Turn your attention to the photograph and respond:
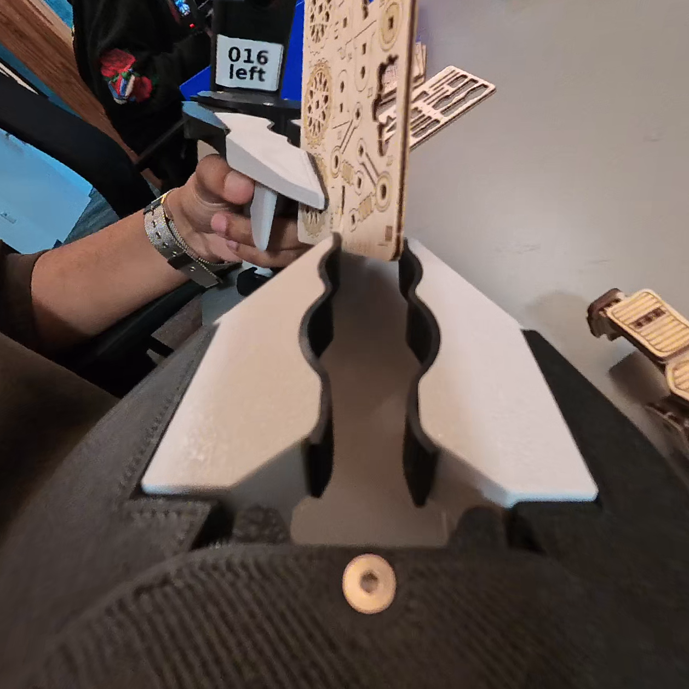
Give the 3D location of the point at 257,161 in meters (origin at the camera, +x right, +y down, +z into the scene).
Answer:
(-0.036, -0.079, 0.177)

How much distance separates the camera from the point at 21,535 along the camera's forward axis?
235 mm

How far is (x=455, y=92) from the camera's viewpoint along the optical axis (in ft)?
1.12

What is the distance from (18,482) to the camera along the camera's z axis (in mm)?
248

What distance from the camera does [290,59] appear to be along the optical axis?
456 millimetres

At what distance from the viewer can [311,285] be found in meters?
0.11

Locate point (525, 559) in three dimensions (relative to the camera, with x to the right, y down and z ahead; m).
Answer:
(0.022, 0.024, 0.055)

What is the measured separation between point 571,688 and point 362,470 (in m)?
0.16

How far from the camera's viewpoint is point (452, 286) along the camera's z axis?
104 millimetres

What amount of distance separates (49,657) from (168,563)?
0.041ft

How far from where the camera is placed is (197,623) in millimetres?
53

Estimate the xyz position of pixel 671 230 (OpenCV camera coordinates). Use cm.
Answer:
(14.4, -5.1, 17.8)

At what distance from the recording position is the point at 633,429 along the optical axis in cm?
7.2

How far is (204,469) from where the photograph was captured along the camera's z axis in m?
0.07

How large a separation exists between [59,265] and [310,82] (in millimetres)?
274
